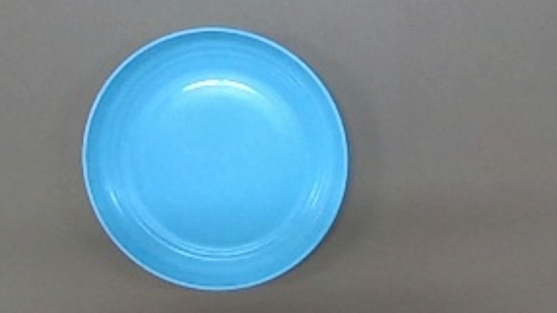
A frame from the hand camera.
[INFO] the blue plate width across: 19.5 centimetres.
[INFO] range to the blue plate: 57.5 centimetres.
